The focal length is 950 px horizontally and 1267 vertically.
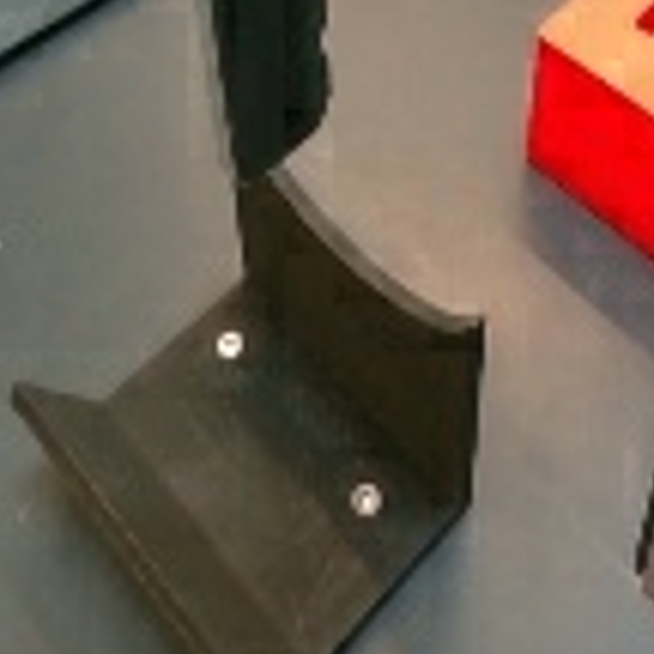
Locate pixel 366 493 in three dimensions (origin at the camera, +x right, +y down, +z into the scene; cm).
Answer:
(1.4, 4.5, 33.4)

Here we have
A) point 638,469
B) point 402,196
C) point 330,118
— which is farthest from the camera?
point 330,118

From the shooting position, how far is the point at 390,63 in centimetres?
47.2

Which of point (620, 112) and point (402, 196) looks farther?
point (402, 196)

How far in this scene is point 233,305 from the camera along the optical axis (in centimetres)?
38.7

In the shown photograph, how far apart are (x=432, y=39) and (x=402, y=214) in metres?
0.095

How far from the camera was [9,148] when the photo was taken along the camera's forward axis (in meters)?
0.453

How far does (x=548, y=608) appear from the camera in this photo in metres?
0.315

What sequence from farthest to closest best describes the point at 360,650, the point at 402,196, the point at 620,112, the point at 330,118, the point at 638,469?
the point at 330,118 > the point at 402,196 > the point at 620,112 > the point at 638,469 > the point at 360,650

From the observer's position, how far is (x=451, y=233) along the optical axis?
0.411 m

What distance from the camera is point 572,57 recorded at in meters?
0.387

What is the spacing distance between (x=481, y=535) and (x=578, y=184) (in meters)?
0.141

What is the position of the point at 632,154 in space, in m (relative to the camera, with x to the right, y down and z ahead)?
(0.124, -0.052, 0.382)

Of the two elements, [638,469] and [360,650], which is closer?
[360,650]

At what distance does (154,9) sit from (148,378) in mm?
189

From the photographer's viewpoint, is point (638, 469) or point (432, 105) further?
point (432, 105)

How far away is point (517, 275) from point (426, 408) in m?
0.098

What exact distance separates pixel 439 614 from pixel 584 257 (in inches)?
5.74

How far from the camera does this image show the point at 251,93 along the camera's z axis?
0.170 m

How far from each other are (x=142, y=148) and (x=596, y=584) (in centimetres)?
25.3

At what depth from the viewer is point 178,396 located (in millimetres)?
364

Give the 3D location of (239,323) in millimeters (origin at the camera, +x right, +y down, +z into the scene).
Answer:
(-34, 0, 381)

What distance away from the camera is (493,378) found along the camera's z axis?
36.9 cm
